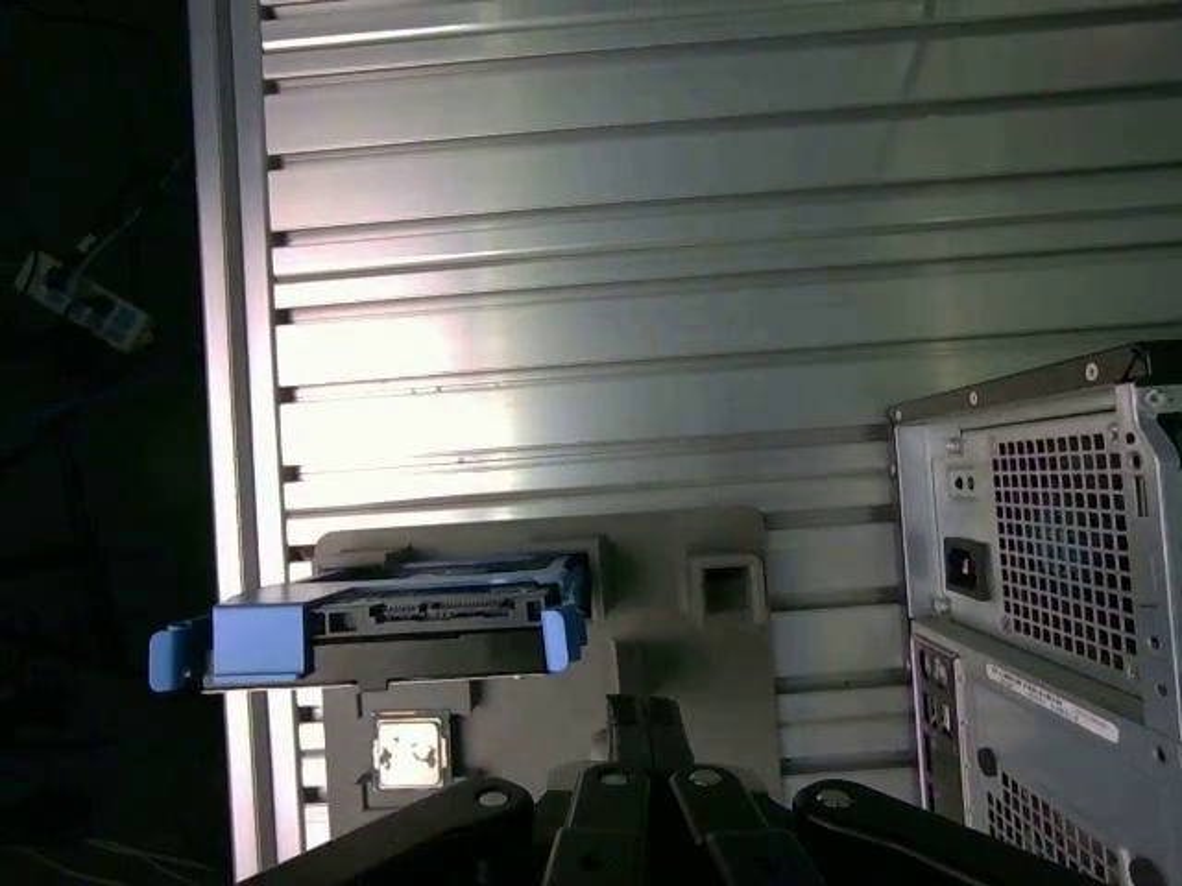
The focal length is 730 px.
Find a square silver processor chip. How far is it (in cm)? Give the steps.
Pixel: (412, 742)
Edges: (373, 752), (447, 752)
Size in pixels = 447 - 373 = 74 px
Actual size ≈ 3.4 cm
Depth = focal length · actual size / size in pixels = 730 · 3.4 / 74 = 33.5 cm
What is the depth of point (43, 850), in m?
1.185
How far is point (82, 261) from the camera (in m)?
1.207
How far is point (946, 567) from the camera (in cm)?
32.7
